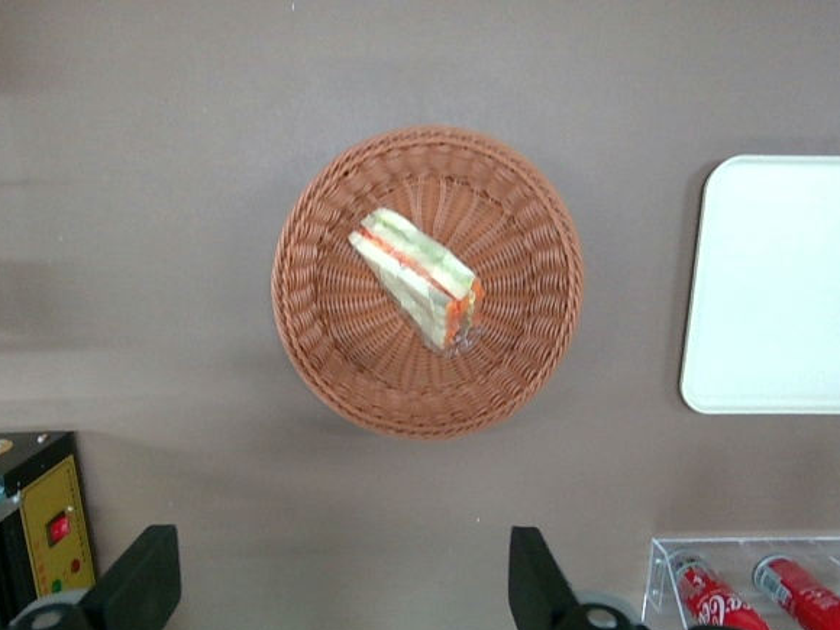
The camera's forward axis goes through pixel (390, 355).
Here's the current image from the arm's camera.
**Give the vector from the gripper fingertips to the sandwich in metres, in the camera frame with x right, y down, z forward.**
(0.033, -0.119, 0.311)

